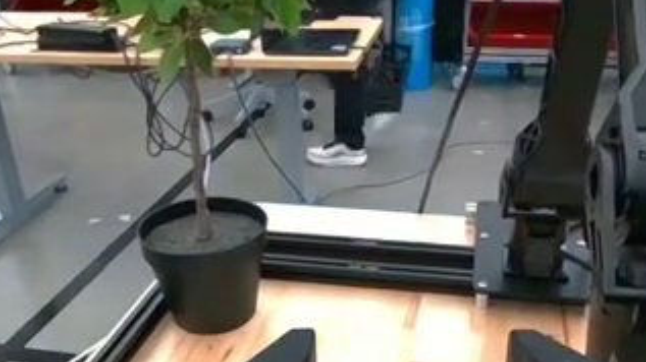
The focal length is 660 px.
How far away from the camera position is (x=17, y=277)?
7.840 ft

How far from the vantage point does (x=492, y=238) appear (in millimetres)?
730

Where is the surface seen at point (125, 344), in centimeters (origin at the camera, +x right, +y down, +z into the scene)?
(-17.8, 14.8, 59.1)

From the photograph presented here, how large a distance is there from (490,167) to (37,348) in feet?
7.13

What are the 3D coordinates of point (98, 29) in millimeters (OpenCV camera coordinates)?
(-696, -467, 2147)

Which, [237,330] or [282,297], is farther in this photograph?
[282,297]

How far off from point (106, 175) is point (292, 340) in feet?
10.83

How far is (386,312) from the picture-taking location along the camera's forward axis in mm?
647

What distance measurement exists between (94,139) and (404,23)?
2.08 m

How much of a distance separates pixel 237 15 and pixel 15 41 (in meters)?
1.99

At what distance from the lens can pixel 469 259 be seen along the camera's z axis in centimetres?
71.1

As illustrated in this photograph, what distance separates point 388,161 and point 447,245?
102.93 inches

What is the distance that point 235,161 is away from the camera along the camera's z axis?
3.27m

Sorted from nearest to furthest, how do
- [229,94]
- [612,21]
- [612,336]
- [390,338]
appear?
1. [612,336]
2. [612,21]
3. [390,338]
4. [229,94]

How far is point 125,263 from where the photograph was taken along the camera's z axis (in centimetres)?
245.5

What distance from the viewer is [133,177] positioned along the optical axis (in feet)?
10.49

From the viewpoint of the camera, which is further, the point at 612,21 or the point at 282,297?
the point at 282,297

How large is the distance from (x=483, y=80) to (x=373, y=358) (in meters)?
4.30

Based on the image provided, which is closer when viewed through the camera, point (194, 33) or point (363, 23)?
point (194, 33)

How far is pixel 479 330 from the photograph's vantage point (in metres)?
0.61

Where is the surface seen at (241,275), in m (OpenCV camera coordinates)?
(-0.074, 0.088, 0.605)

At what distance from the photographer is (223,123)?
143.76 inches

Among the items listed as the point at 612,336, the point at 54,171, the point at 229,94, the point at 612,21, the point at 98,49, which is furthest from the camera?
the point at 229,94
